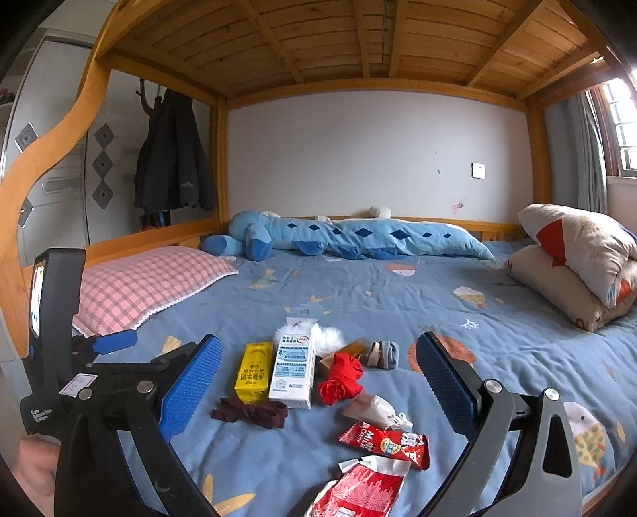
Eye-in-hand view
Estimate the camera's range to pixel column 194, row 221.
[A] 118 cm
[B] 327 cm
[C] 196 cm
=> [A]
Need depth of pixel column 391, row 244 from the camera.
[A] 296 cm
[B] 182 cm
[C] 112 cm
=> [C]
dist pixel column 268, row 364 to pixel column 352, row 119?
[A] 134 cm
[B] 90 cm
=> [A]
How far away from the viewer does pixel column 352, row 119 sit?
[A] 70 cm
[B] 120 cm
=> [B]
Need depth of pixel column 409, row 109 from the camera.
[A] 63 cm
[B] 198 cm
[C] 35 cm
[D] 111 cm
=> [D]
